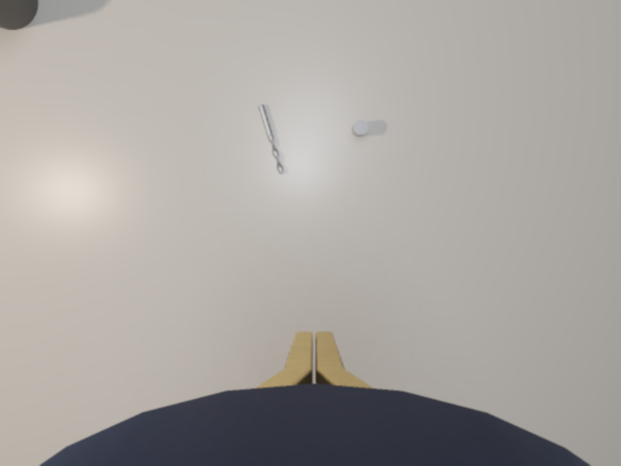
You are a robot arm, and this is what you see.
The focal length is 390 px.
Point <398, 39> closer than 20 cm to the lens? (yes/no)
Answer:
no
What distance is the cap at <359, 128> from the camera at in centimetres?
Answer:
The cap at <359, 128> sits about 38.1 cm away.
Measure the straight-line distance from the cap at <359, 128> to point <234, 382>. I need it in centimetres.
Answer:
Looks like 30.9 cm.
